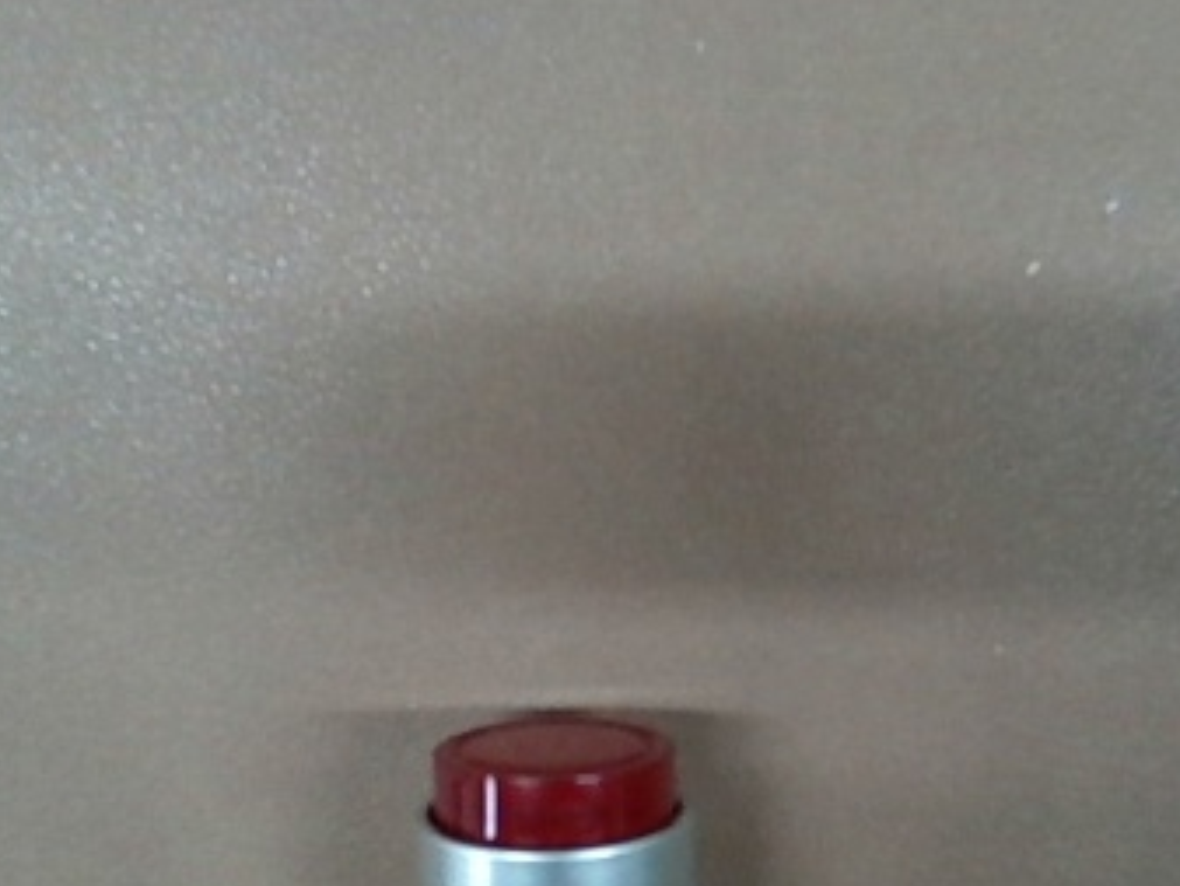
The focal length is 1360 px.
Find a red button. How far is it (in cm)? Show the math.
Location: (540, 782)
Endpoints: (435, 782), (674, 782)
Span in pixels = 674 − 435 = 239 px
Real span ≈ 2.2 cm
Distance = focal length × real span / span in pixels = 1360 × 2.2 / 239 = 12.5 cm
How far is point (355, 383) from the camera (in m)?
0.140
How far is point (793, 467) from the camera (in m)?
0.142
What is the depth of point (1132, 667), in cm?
14.7
